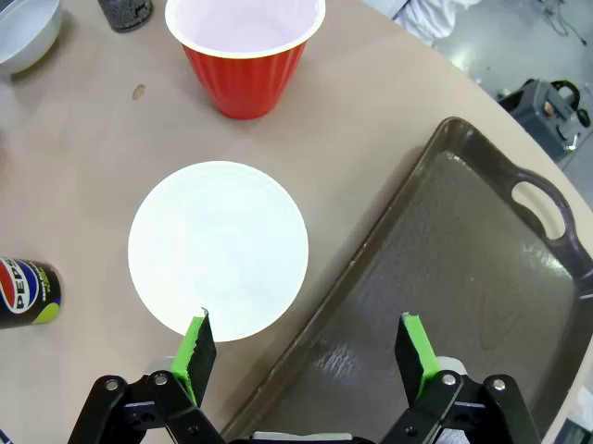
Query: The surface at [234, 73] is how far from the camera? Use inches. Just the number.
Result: 7.2
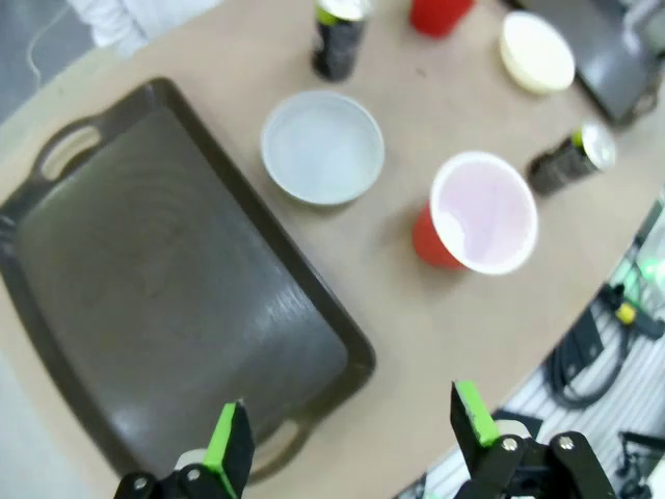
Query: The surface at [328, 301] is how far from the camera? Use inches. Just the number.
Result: 13.5
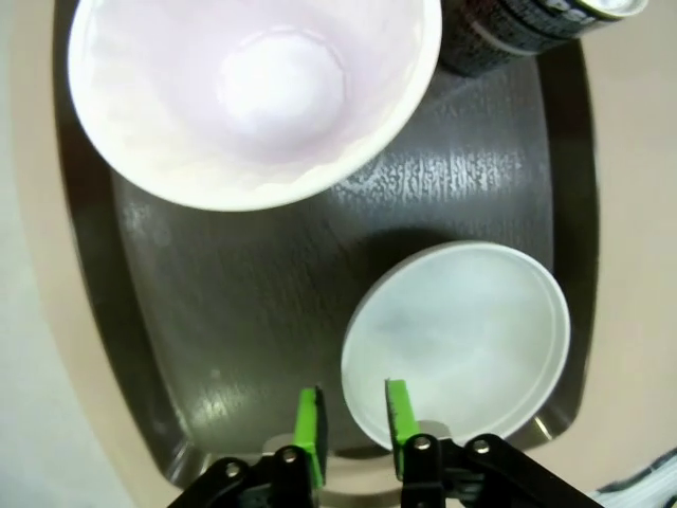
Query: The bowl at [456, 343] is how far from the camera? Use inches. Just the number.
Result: 7.3
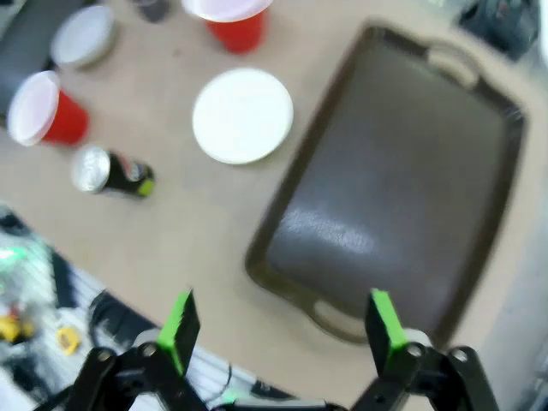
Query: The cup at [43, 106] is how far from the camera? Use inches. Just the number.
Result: 12.3
